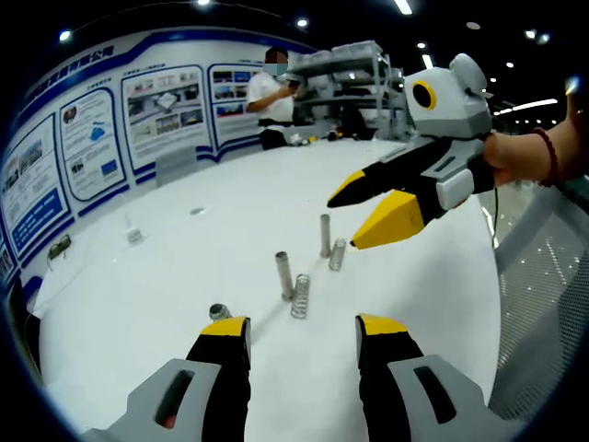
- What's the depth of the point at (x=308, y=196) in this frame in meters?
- 0.4 m
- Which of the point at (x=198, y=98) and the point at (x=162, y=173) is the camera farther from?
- the point at (x=198, y=98)
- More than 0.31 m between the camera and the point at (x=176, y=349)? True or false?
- false
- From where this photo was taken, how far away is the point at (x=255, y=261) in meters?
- 0.3 m
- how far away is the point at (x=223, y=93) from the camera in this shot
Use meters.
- 1.8 m
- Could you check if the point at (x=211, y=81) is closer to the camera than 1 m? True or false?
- false
